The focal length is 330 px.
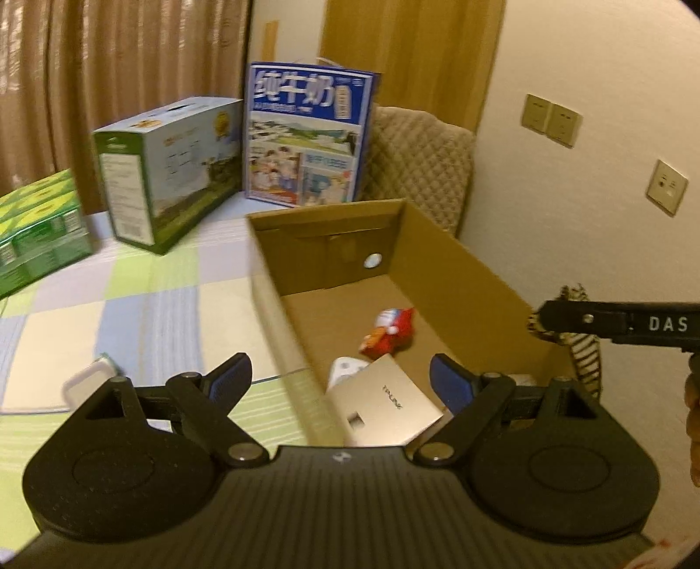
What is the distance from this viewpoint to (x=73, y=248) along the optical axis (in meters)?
0.397

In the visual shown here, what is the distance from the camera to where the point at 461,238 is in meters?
0.976

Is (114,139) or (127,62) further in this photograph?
(127,62)

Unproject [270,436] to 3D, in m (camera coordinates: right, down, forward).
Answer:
(-0.068, 0.151, 0.281)

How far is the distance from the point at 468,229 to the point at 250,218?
2.563 feet

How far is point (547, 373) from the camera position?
252 millimetres

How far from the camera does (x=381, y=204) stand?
1.322 feet

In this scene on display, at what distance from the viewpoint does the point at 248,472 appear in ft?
0.173

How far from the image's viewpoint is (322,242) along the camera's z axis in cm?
40.1

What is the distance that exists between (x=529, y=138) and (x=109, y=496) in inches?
35.91

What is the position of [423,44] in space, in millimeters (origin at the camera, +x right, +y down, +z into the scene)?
(188, -537, 592)

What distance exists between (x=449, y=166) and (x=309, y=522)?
33.12 inches

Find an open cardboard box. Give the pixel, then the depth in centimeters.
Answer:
(463, 272), 34.6 centimeters

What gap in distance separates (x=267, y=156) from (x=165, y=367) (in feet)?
1.372

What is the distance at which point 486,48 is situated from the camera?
0.648m

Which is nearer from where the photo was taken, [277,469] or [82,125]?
[277,469]

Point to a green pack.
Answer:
(39, 231)

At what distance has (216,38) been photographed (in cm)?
101.9

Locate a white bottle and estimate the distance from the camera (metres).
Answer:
[88, 381], 0.229 metres

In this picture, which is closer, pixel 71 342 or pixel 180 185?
pixel 71 342
